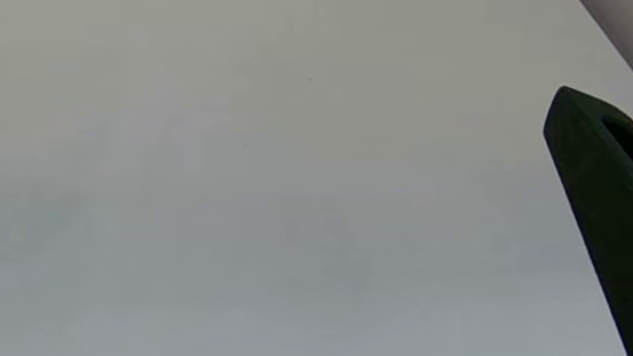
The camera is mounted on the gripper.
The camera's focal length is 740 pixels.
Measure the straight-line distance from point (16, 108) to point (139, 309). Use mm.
Around 188 mm.
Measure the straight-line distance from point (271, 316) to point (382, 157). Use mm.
Around 135 mm.
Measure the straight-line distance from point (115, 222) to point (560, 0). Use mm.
Around 413 mm.
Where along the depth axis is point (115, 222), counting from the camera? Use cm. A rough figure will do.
Around 39 cm.
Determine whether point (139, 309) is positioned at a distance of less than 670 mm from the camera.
Yes.
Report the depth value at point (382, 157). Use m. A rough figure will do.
Around 0.44 m.
